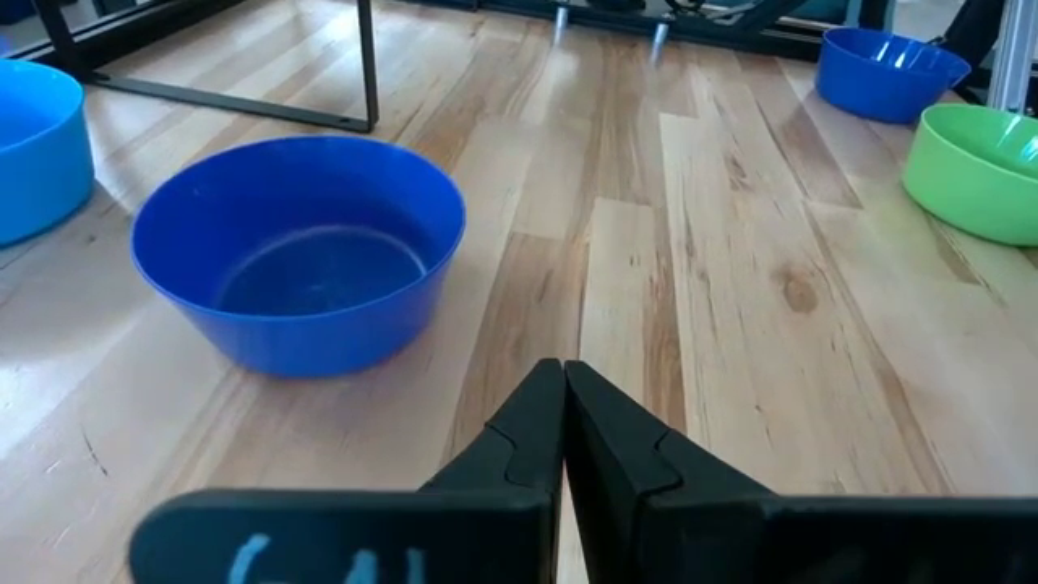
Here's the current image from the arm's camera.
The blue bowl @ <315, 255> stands 44 mm high.
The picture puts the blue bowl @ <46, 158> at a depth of 222 mm.
